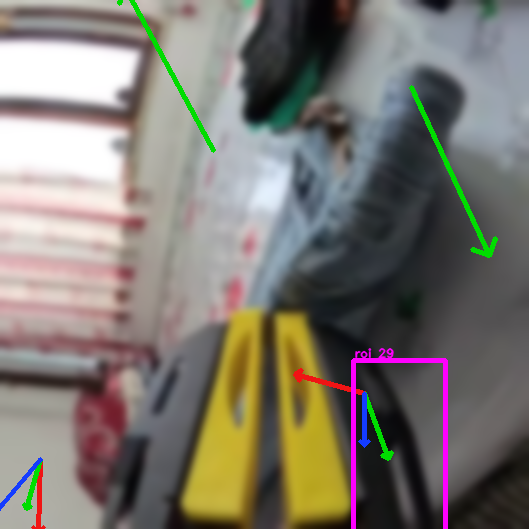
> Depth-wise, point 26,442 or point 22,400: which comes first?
Point 26,442
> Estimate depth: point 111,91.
Roughly 207 cm
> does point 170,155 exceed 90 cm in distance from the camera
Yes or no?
Yes
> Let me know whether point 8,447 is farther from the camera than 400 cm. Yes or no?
No
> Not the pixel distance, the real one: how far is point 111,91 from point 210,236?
Roughly 165 cm
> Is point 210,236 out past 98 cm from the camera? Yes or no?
Yes
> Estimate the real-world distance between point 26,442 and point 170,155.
Roughly 262 cm
